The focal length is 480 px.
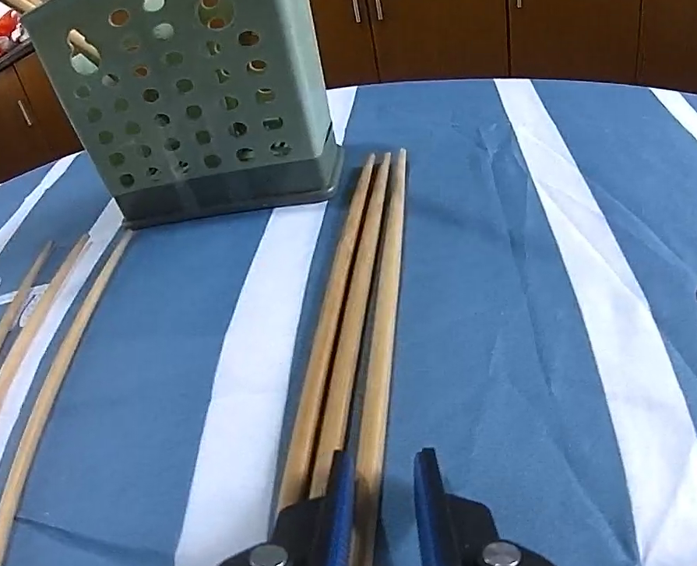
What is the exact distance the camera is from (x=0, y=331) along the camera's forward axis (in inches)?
8.42

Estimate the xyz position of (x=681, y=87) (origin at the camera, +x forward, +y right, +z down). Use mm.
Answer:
(1176, 1042, -679)

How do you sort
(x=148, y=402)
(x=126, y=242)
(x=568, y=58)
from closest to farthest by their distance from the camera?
(x=148, y=402)
(x=126, y=242)
(x=568, y=58)

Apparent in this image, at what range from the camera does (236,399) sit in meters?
0.157

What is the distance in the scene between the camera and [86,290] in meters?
0.225

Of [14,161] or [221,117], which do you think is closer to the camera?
[221,117]

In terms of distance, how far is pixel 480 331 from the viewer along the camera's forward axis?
0.159 m

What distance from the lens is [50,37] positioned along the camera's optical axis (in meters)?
0.172

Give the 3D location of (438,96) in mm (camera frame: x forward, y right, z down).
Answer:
(313, 60, -132)

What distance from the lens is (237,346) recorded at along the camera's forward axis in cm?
17.4

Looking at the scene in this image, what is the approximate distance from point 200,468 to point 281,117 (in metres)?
0.152

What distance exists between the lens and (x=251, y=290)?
19.6 cm

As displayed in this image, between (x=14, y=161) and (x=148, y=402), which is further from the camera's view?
(x=14, y=161)

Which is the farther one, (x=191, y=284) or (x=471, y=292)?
(x=191, y=284)

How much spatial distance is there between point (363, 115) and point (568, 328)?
0.209m

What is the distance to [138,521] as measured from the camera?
0.420 feet

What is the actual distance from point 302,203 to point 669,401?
7.27 inches

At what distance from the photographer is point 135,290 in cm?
21.4

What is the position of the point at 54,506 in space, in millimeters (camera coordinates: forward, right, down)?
(135, -109, 76)

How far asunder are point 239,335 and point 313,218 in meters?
0.074

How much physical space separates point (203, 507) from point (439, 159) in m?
0.202

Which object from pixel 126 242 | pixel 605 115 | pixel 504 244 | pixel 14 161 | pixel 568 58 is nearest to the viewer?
pixel 504 244

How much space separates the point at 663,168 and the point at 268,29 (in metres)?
0.216
